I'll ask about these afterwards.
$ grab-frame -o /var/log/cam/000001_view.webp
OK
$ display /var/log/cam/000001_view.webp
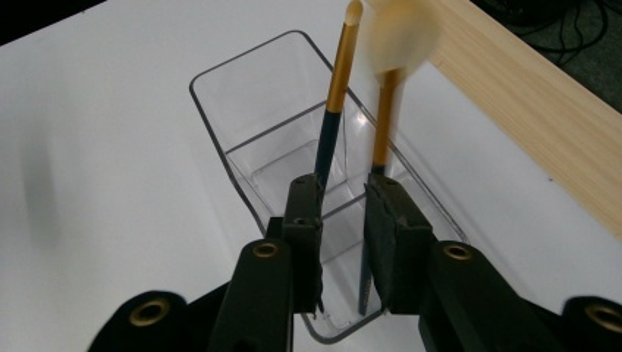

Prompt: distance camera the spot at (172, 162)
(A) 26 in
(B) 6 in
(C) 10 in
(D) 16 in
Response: C

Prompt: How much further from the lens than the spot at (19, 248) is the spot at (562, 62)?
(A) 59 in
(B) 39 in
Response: B

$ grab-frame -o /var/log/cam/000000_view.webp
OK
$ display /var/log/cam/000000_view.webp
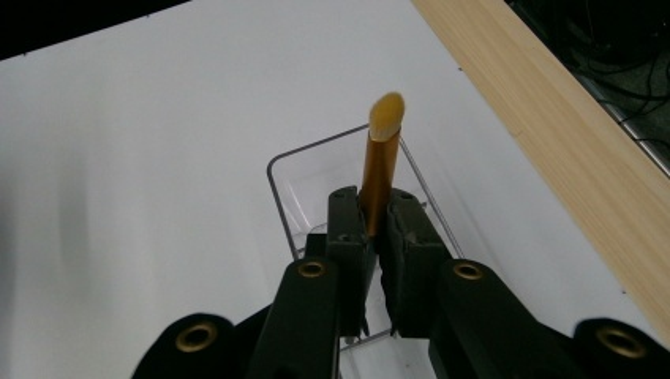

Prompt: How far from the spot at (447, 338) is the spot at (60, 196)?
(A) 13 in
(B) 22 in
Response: A

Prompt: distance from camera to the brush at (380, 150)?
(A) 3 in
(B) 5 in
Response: A

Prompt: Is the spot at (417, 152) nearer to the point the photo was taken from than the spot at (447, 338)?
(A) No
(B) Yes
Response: A

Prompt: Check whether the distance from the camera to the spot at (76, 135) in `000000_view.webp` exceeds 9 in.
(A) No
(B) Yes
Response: B

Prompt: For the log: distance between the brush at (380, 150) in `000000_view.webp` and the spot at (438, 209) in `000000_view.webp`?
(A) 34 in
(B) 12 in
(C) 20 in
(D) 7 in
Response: D

